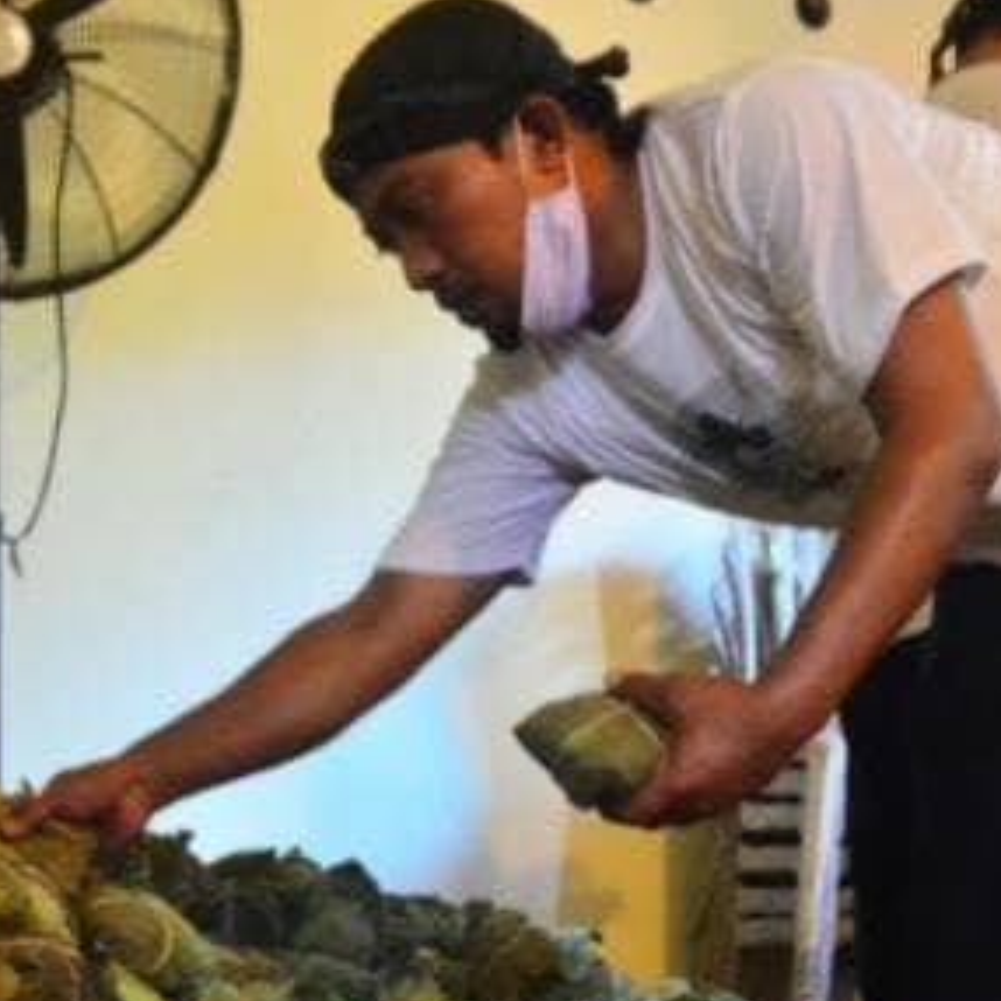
Can you estimate how far the white t-shirt near (810, 316) is from the face mask on chin near (558, 260)? [feet] Just the number. 0.7
Quick one: depth of the white t-shirt near (810, 316)? [feet] Just the number. 7.5
In the actual world, the point at (701, 348) is how far from the point at (432, 204)? [feet] Just the number. 0.7
How far off is the face mask on chin near (558, 260) from whoever took this picture? [feet] Just the number. 7.8
